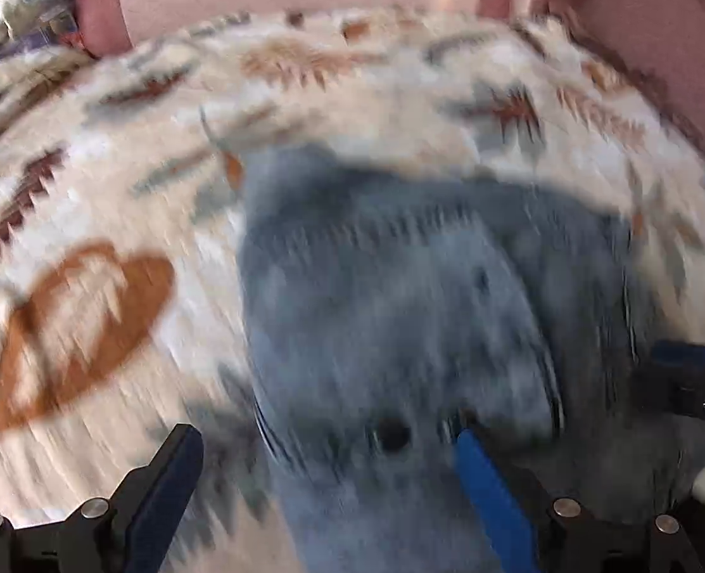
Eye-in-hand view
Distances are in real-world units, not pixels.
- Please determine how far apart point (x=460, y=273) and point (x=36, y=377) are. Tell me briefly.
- As the crow flies, point (x=460, y=273) to point (x=36, y=377) is 224 mm.
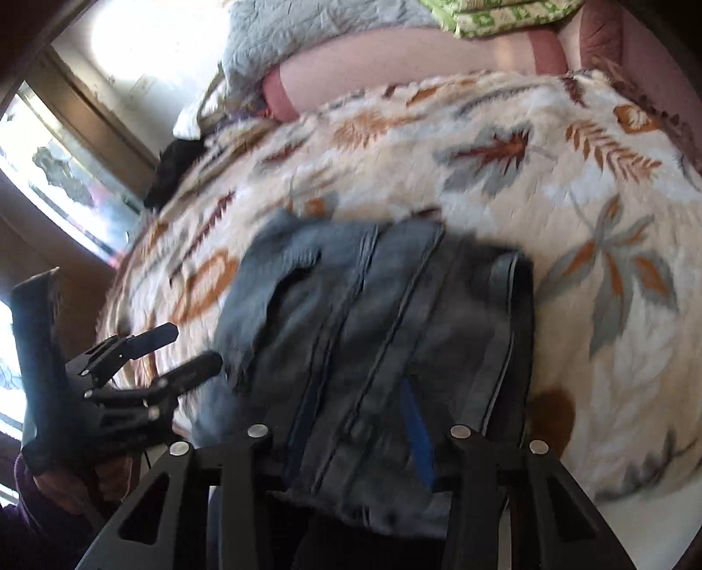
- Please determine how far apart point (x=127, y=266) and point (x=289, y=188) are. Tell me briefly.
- As the crow flies, point (x=127, y=266) to point (x=289, y=188) is 619 mm.
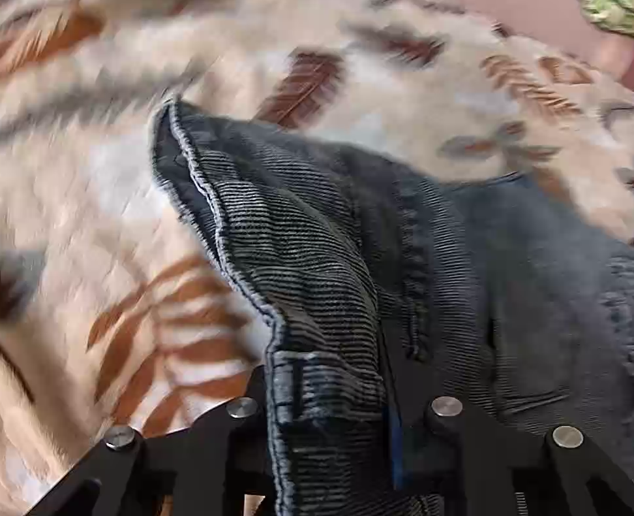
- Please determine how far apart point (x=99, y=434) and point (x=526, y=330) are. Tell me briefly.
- As the crow flies, point (x=99, y=434) to point (x=526, y=330) is 230 mm.
